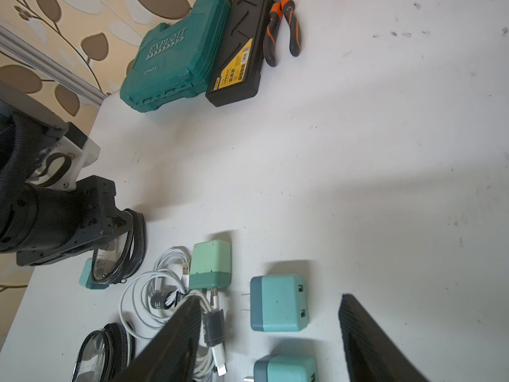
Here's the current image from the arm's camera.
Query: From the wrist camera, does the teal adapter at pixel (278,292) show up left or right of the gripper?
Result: Right, that's it.
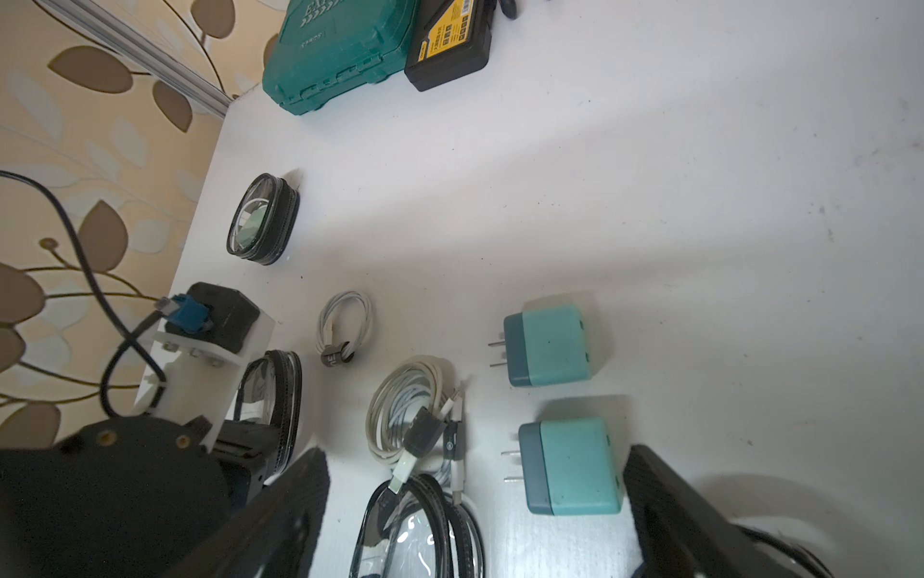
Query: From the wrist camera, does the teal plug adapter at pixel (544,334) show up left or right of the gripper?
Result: Right, that's it.
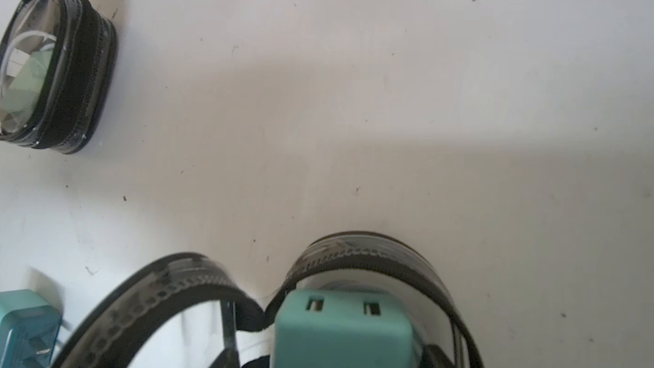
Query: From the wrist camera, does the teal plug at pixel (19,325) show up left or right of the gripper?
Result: Left, that's it.
